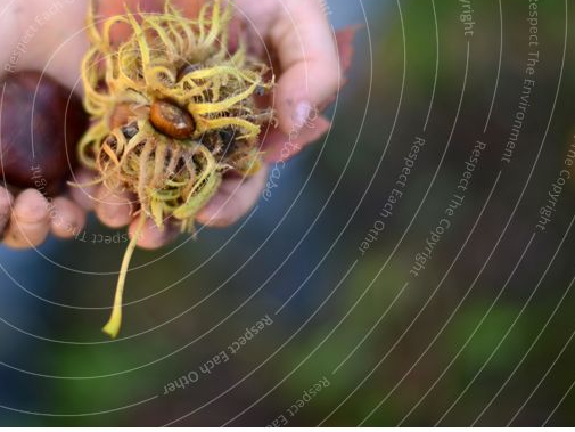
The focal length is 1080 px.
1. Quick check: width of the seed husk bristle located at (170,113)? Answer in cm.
Approx. 4.4 centimetres
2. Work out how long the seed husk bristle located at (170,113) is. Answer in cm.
Approx. 7.9 centimetres
